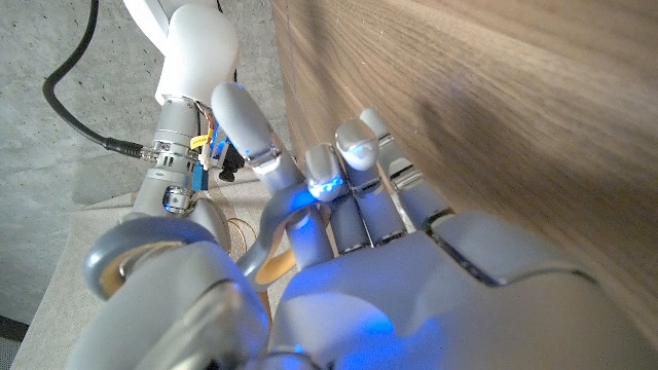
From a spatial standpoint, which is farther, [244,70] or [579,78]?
[244,70]

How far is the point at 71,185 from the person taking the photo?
0.826 m

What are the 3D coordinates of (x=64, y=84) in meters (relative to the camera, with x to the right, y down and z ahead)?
(-0.724, -0.272, 0.639)

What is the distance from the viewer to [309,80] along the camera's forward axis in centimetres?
48.7

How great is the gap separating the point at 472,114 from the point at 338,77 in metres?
0.230

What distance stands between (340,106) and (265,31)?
0.543 meters

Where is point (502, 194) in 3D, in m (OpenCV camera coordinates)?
(0.109, 0.002, 0.140)

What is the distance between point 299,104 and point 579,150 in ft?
2.025

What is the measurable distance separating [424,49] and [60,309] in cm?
100.2

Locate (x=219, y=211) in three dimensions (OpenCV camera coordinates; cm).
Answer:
(-11.1, 2.0, 24.3)

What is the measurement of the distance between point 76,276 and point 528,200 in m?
1.053

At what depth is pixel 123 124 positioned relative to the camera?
75.4 cm

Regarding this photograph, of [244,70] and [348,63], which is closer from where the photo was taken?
[348,63]

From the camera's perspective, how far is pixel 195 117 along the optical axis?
0.244 m

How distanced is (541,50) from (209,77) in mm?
269

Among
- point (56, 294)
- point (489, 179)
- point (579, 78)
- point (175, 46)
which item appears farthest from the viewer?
point (56, 294)

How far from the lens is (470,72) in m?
0.141

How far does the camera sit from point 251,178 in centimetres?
94.1

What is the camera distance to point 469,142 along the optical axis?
153 millimetres

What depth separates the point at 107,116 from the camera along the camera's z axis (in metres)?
0.723

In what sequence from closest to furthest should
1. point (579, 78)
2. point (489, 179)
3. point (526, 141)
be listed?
point (579, 78)
point (526, 141)
point (489, 179)

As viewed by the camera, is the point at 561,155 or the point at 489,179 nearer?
the point at 561,155

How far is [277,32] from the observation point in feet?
2.350
